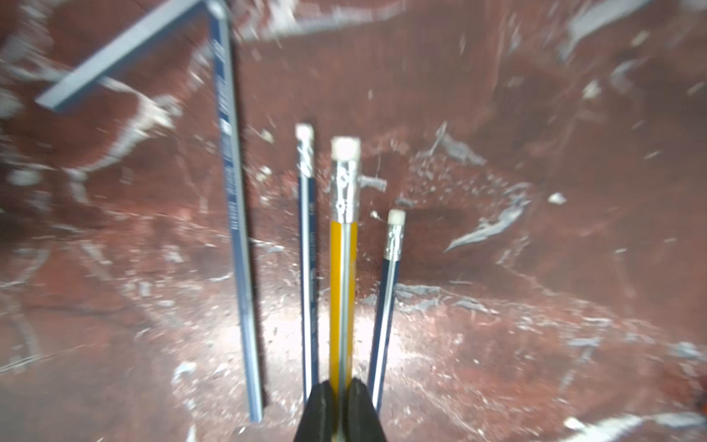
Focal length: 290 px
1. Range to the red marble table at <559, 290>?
About 5.2 inches.
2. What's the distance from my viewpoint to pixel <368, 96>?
About 4.9 inches.
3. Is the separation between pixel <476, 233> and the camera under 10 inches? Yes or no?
Yes.
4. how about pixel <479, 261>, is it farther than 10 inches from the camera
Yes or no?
No.
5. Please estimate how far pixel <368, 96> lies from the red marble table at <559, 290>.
About 4.5 inches.
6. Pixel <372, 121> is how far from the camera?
About 4.9 inches.
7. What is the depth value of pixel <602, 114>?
About 4.8 inches.
